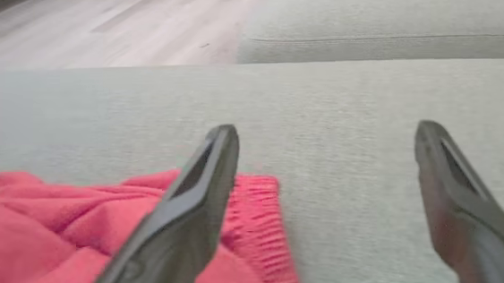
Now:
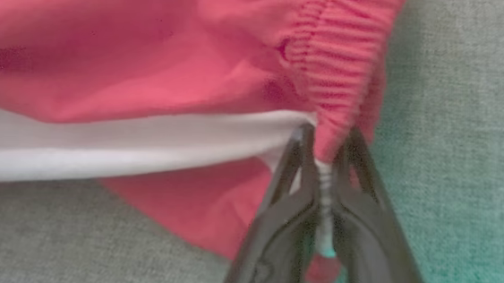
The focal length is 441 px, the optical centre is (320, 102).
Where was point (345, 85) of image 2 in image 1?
out of view
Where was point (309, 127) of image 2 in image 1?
out of view
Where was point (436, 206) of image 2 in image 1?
out of view
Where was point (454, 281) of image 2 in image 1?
out of view
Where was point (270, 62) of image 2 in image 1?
out of view
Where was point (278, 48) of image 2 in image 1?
out of view
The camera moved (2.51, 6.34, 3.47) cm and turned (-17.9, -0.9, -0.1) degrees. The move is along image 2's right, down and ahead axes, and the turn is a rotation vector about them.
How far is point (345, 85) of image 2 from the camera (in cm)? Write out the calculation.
Match in image 1: out of view, so can't triangulate
Depth: about 9.5 cm
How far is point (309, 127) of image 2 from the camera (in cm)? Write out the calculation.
Match in image 1: out of view, so can't triangulate
Depth: about 10.2 cm
